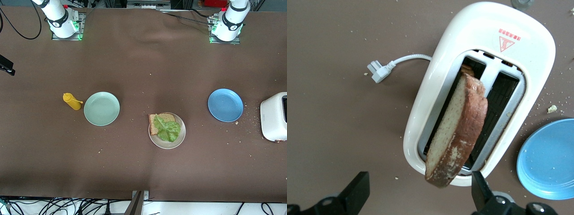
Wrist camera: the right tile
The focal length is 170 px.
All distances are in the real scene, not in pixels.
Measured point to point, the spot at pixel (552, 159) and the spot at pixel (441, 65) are 0.37 m apart.
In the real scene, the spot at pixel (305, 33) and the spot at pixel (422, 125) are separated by 0.31 m, point to point.
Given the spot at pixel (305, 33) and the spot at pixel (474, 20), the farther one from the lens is the spot at pixel (305, 33).
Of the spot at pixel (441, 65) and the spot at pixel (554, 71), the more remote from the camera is the spot at pixel (554, 71).
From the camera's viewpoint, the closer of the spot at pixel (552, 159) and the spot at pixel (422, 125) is the spot at pixel (422, 125).
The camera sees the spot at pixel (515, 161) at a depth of 0.40 m.
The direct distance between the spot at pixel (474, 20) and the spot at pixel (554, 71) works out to 0.26 m.
